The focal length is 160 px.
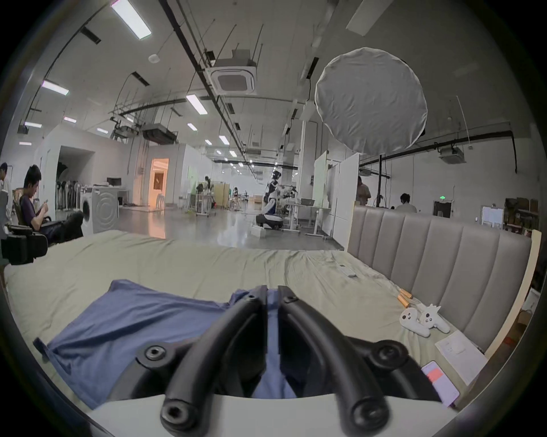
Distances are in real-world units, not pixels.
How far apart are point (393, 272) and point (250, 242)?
8.283ft

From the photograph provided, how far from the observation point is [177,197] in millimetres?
6273

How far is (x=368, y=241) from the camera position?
859 millimetres

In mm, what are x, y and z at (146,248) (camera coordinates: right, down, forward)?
(-752, 173, 754)

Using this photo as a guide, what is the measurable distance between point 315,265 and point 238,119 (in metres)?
7.860

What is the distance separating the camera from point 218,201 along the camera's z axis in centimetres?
706.1

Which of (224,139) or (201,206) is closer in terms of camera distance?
(201,206)

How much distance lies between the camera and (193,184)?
7.150 meters

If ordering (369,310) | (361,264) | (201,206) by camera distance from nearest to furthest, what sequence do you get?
1. (369,310)
2. (361,264)
3. (201,206)

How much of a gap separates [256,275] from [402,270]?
0.677 meters

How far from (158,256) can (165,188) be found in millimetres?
7129

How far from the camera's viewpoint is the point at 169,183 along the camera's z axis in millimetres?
6203

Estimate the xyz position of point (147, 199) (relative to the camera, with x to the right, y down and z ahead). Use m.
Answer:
(-5.834, -0.882, 5.980)

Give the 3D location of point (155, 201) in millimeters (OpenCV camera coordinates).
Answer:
(-5494, -822, 6228)

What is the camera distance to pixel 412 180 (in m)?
5.249

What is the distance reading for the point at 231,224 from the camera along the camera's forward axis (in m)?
4.379

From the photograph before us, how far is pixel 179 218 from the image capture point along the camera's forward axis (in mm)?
4555

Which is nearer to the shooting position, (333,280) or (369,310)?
(369,310)

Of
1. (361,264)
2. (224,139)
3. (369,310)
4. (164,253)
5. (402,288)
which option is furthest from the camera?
(224,139)

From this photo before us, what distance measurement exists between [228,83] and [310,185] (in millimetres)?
4396

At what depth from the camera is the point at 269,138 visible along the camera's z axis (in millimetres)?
7560

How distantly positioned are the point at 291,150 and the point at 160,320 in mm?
7828
